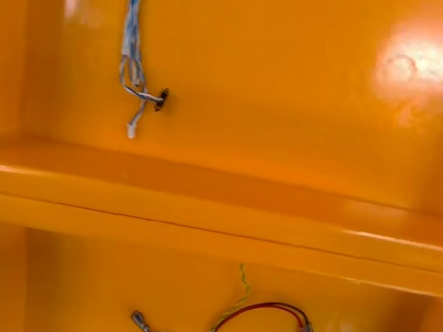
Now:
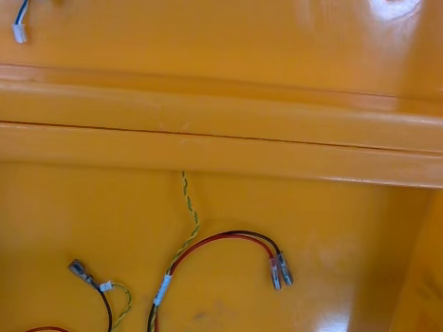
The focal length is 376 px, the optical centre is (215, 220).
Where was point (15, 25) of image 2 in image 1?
[129, 125]
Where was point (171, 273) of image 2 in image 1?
[215, 331]
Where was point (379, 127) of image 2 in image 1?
[411, 252]
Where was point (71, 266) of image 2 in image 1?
[133, 315]
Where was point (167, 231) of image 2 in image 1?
[218, 296]
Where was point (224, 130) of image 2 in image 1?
[297, 242]
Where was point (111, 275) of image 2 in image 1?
[164, 327]
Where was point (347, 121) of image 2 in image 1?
[388, 246]
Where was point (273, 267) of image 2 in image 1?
out of view
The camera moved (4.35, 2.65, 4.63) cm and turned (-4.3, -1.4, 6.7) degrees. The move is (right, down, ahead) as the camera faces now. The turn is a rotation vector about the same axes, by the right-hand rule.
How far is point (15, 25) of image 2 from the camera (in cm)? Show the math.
In image 1: (129, 125)
Lens distortion: small
Corrected for the turn = (129, 125) rotated by (4.3, 1.4, -6.7) degrees = (125, 105)
Parallax in x = 125 − 15 = 110 px
Pixels from centre = 125 − 215 = -90 px
Depth = (focal length × move right − pixels from centre × move ahead) ÷ parallax = (376 × 4.35 − (-90) × 4.63) ÷ 110 = (1635.6 − (-416.7)) ÷ 110 = 2052.3 ÷ 110 = 18.7 cm
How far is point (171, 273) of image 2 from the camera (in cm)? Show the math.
In image 1: (215, 331)
Lens distortion: small
Corrected for the turn = (215, 331) rotated by (4.3, 1.4, -6.7) degrees = (235, 300)
Parallax in x = 235 − 171 = 64 px
Pixels from centre = 235 − 215 = 20 px
Depth = (focal length × move right − pixels from centre × move ahead) ÷ parallax = (376 × 4.35 − 20 × 4.63) ÷ 64 = (1635.6 − 92.6) ÷ 64 = 1543 ÷ 64 = 24.1 cm
